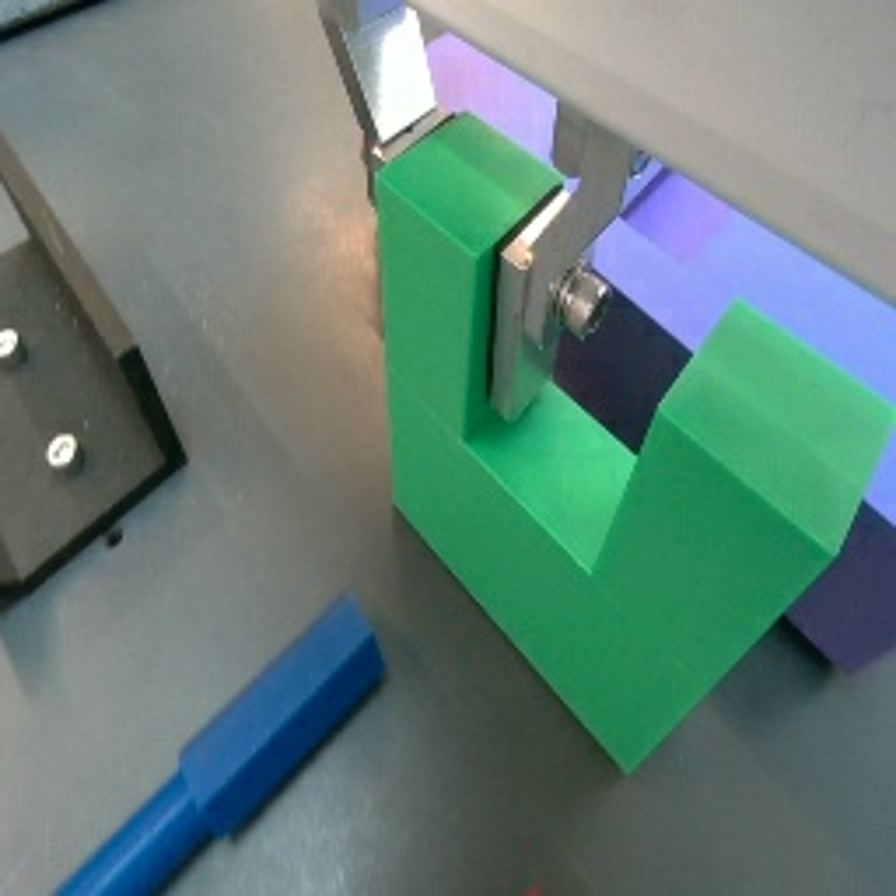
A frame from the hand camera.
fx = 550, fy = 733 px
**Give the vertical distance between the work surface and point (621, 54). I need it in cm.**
13.7 cm

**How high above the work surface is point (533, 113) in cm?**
5.3 cm

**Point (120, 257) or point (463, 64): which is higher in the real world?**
point (463, 64)

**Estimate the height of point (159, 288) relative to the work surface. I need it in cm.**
0.0 cm

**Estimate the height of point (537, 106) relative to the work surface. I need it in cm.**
5.3 cm

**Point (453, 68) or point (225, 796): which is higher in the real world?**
point (453, 68)

